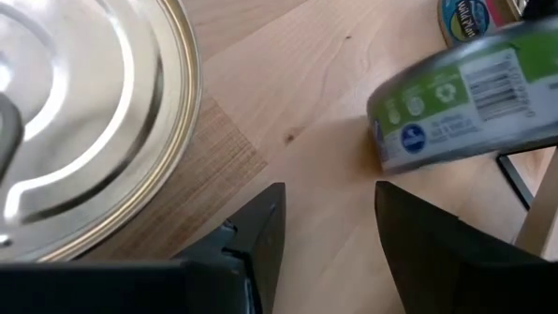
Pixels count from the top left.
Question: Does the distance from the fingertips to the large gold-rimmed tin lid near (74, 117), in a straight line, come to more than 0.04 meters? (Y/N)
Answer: Y.

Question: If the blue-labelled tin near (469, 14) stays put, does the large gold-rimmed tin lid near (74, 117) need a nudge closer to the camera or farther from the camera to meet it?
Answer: Farther.

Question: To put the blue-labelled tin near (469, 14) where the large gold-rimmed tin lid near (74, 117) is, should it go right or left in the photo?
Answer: Left.

